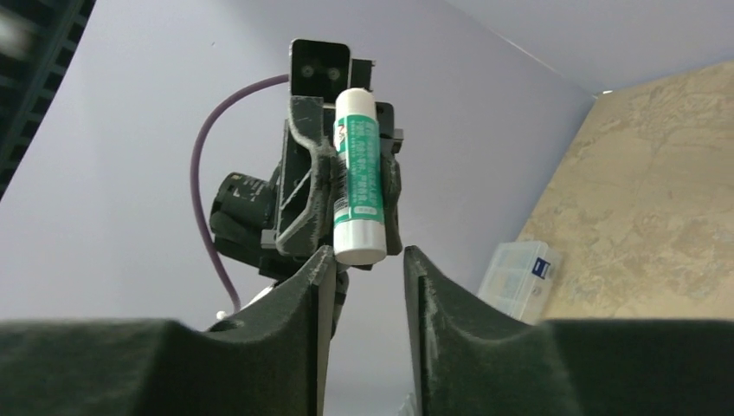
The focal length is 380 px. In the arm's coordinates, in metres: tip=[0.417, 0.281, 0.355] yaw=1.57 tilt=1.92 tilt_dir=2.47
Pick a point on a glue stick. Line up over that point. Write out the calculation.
Glue stick: pixel (360, 246)
Spot straight below the gripper: below the image
Offset right in the image ≈ 0.012 m
Offset up in the image ≈ -0.016 m (measured in the arm's xy plane; from this camera angle, the point appears above the landing spot)
Image right, in the arm's axes = (cos(yaw), sin(yaw)) = (cos(1.57), sin(1.57)) = (0.001, 1.000)
Image up, in the arm's axes = (-sin(yaw), cos(yaw)) = (-1.000, 0.001)
Move = offset right × image right + offset up × image up = 0.012 × (0.001, 1.000) + (-0.016) × (-1.000, 0.001) = (0.016, 0.012) m
New position = tip + move = (0.417, 0.281) + (0.016, 0.012) = (0.433, 0.293) m
Distance to move = √(0.016² + 0.012²) = 0.02000 m
Lined up to begin with (within 0.02 m)? 0.02000 ≥ 0.02, so no
